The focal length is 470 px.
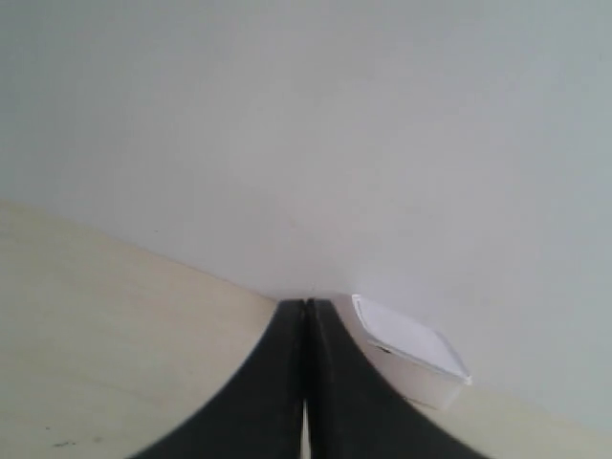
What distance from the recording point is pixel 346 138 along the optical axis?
0.653 m

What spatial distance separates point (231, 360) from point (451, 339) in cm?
41.3

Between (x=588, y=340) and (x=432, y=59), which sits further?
(x=588, y=340)

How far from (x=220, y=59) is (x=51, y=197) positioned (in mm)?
296

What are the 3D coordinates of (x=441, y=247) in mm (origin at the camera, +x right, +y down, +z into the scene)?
(211, 60, 726)

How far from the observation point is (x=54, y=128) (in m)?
0.611

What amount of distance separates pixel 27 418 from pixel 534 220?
2.244ft

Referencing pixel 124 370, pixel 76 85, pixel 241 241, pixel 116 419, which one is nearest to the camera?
pixel 116 419

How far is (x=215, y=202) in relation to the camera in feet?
2.187

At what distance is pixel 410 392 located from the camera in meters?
0.653

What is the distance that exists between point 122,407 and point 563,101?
2.166 feet

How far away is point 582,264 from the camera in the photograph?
0.760 meters

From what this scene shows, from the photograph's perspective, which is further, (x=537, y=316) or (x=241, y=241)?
(x=537, y=316)

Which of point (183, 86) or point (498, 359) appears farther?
point (498, 359)

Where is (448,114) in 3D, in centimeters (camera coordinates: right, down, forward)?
(19.9, -13.0, 65.4)

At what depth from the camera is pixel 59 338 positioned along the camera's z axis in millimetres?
445

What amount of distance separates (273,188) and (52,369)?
354 millimetres

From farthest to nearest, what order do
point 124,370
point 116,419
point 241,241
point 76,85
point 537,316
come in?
point 537,316
point 241,241
point 76,85
point 124,370
point 116,419

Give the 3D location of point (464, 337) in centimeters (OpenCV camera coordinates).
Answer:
(26.6, 21.4, 78.9)

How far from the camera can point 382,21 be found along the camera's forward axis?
60.3cm

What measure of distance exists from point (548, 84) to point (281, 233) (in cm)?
42.5

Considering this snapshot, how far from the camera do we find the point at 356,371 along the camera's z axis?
0.083 meters

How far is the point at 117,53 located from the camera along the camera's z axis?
0.589m
